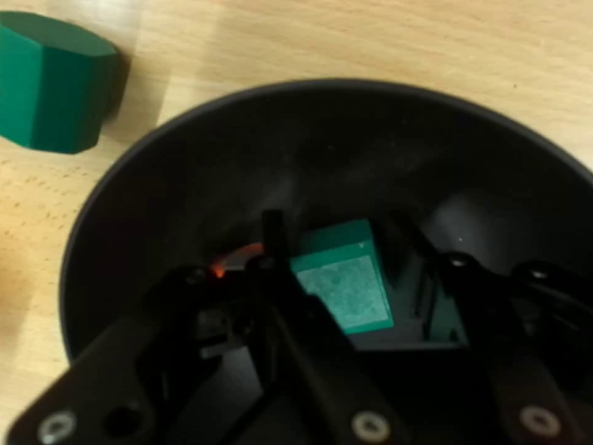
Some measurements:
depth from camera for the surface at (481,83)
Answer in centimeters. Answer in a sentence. The z-distance from the camera to the surface at (481,83) is 15.5cm.
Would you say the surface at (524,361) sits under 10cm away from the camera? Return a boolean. True
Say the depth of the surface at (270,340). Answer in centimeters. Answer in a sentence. The surface at (270,340) is at a depth of 10.0cm.
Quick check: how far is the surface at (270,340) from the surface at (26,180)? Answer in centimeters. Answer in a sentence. A string stretched from the surface at (270,340) to the surface at (26,180) would measure 16.8cm.
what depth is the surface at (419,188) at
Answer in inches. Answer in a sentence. The surface at (419,188) has a depth from the camera of 6.6in.
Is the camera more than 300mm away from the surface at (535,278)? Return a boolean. False
